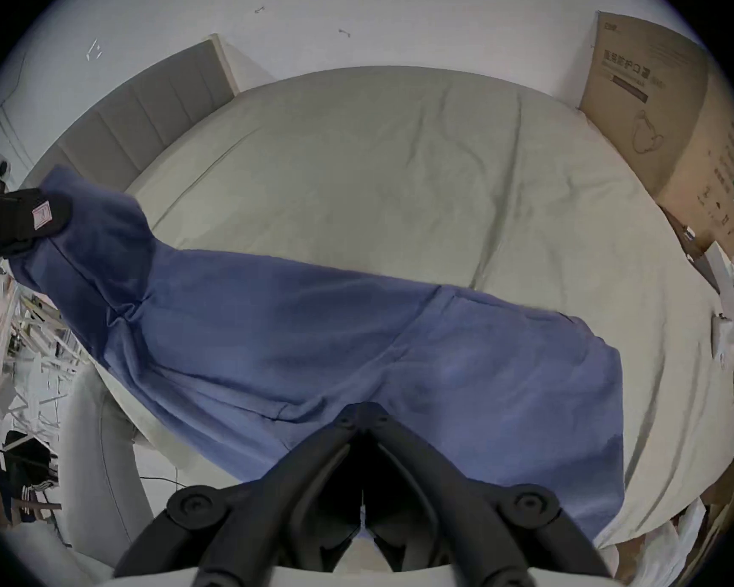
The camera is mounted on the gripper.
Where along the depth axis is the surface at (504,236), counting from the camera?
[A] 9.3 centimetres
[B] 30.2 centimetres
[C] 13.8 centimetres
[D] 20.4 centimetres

[D] 20.4 centimetres

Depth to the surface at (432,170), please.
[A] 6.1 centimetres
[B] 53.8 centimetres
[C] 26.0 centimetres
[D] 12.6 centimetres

[C] 26.0 centimetres

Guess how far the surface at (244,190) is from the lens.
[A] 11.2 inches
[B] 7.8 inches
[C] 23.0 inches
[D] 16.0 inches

[A] 11.2 inches

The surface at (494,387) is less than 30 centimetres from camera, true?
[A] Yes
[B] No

[A] Yes

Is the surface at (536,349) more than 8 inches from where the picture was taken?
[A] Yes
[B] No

[B] No

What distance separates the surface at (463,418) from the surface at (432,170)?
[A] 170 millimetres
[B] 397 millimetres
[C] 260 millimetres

[C] 260 millimetres

